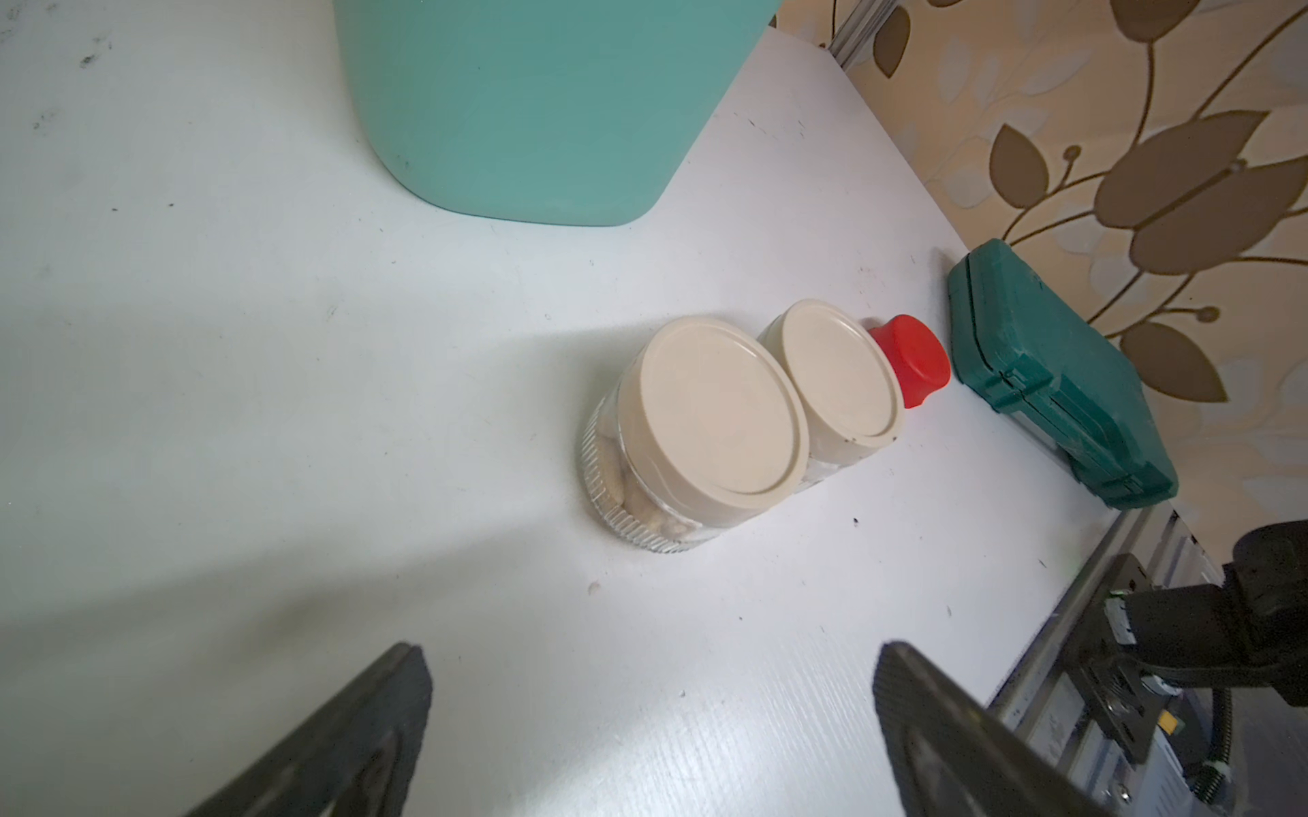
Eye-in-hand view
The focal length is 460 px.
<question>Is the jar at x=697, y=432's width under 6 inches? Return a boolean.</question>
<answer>true</answer>
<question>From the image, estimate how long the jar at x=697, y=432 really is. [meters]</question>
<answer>Roughly 0.099 meters at its longest.</answer>
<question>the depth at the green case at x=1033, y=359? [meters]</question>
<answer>Roughly 0.397 meters from the viewpoint.</answer>
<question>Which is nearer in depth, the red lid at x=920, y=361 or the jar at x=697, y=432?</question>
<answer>The nearer one is the jar.</answer>
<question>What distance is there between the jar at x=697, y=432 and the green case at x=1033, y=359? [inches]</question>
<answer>I get 15.5 inches.</answer>
